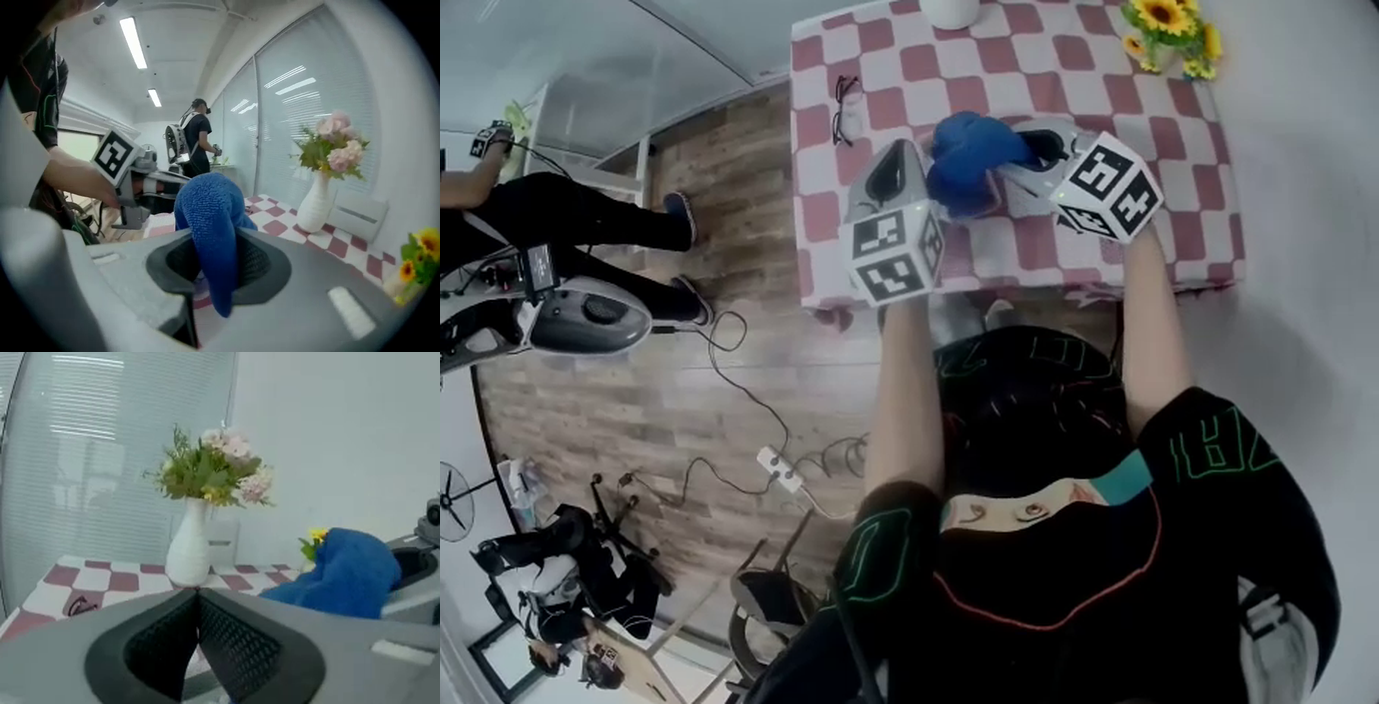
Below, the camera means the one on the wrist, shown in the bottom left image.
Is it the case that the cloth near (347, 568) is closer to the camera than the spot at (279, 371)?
yes
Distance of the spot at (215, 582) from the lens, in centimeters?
approx. 49.1 cm
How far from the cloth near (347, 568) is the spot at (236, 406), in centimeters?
approx. 98.5 cm
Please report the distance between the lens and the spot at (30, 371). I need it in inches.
approx. 19.0 in
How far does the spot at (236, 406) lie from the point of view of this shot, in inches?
approx. 33.9 in
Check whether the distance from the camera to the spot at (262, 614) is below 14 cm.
yes
